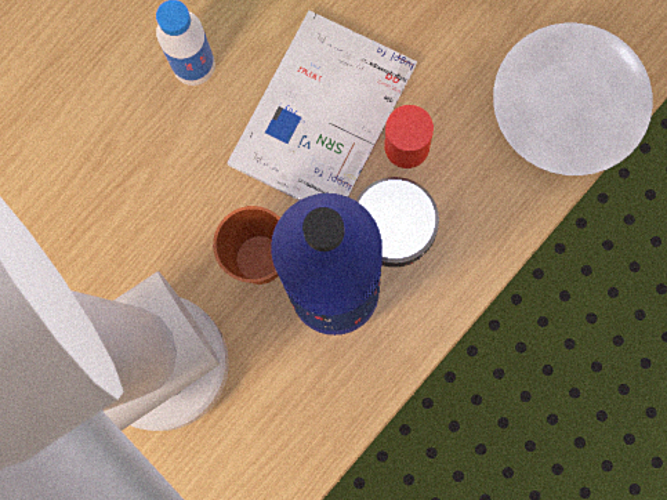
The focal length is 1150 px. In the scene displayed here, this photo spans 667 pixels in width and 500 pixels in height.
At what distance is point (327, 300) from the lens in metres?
0.894

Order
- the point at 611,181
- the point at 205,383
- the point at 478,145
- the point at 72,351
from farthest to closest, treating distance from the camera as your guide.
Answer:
the point at 611,181 → the point at 478,145 → the point at 205,383 → the point at 72,351

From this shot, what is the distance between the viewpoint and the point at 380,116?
3.786ft

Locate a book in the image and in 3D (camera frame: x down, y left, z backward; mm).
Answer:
(322, 111), at (-139, 11, -1157)

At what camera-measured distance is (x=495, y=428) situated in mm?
1873

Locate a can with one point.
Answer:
(402, 218)

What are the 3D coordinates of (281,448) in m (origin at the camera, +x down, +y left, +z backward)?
(0.191, 0.051, -1.106)

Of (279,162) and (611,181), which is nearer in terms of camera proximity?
(279,162)

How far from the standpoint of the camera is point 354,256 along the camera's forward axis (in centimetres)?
86.7

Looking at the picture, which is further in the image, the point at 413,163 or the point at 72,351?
the point at 413,163

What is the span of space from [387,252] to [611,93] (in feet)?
0.931

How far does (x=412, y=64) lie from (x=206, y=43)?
0.208m

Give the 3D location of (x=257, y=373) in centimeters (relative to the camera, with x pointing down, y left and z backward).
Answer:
(12.1, 7.4, -112.0)

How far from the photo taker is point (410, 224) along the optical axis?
1107 millimetres

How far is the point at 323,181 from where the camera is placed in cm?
114.4

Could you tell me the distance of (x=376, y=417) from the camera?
1.109 meters

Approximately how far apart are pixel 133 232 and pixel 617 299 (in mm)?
1018

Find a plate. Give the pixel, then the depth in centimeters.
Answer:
(572,98), 115.7 centimeters

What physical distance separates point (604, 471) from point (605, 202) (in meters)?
0.448

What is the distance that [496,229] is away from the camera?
1.139 metres
